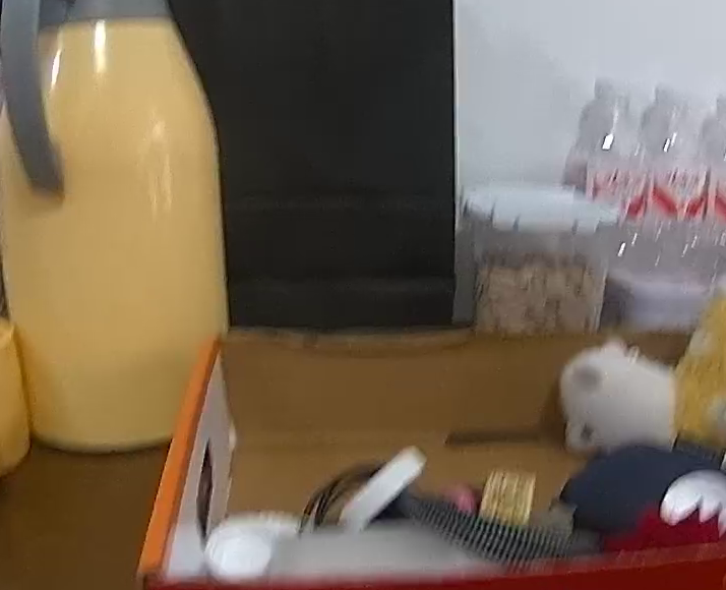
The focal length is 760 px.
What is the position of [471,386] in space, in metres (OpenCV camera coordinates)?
(0.063, 0.052, 0.436)

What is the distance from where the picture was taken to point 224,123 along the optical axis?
54.9 centimetres

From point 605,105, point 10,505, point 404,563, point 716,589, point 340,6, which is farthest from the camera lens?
point 605,105

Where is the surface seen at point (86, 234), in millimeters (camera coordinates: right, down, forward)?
(-151, -37, 401)

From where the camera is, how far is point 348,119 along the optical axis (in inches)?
21.59

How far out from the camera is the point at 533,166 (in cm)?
68.4

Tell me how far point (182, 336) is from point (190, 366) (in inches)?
0.75

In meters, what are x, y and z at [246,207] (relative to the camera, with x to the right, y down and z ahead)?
(-0.085, -0.066, 0.559)

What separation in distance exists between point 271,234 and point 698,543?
38.9 centimetres

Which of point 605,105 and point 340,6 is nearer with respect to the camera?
point 340,6

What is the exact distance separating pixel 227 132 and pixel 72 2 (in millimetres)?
179

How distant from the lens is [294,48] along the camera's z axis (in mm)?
536

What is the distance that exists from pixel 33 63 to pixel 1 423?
0.661ft

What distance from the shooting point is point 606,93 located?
64.6cm

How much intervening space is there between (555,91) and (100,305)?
0.46 m

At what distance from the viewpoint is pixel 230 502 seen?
377mm

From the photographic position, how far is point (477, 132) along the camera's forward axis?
0.67m

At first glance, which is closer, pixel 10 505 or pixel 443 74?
pixel 10 505

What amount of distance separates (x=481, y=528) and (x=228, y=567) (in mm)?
99

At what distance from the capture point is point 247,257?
1.860ft

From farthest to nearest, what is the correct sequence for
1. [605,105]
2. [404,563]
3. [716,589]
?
[605,105] > [404,563] > [716,589]

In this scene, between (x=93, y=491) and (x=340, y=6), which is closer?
(x=93, y=491)

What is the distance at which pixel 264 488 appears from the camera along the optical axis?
1.276 ft
